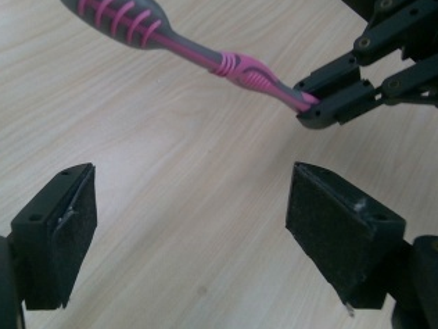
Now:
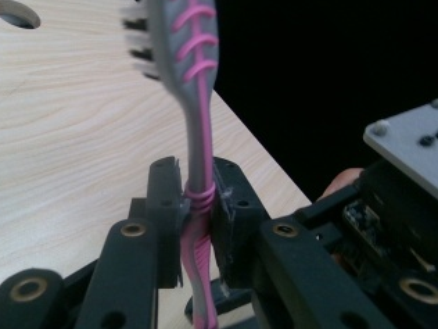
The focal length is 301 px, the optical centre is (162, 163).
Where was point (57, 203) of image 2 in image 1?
[114, 99]
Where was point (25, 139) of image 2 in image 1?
[66, 41]
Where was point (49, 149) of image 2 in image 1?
[92, 46]
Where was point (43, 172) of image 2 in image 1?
[93, 71]
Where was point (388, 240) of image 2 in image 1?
out of view
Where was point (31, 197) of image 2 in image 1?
[88, 98]
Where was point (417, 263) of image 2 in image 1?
out of view
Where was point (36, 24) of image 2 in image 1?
out of view
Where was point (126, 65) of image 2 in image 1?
out of view
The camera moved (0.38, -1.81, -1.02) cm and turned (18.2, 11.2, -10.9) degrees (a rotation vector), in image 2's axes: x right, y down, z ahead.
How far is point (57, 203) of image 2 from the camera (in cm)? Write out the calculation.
Match in image 1: (114, 99)
Lens distortion: small
Corrected for the turn = (114, 99) rotated by (-18.2, -11.2, 10.9) degrees = (57, 181)
Parallax in y = 181 − 203 = -22 px
Pixels from centre = 181 − 163 = 18 px
Depth = (focal length × move down − pixels from centre × move ahead) ÷ parallax = (301 × (-1.81) − 18 × (-1.02)) ÷ (-22) = (-544.81 − (-18.36)) ÷ (-22) = -526.45 ÷ (-22) = 23.9 cm
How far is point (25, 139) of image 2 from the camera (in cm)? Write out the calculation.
Match in image 1: (66, 41)
Lens distortion: small
Corrected for the turn = (66, 41) rotated by (-18.2, -11.2, 10.9) degrees = (24, 116)
Parallax in y = 116 − 139 = -23 px
Pixels from centre = 116 − 163 = -47 px
Depth = (focal length × move down − pixels from centre × move ahead) ÷ parallax = (301 × (-1.81) − (-47) × (-1.02)) ÷ (-23) = (-544.81 − 47.94) ÷ (-23) = -592.75 ÷ (-23) = 25.8 cm
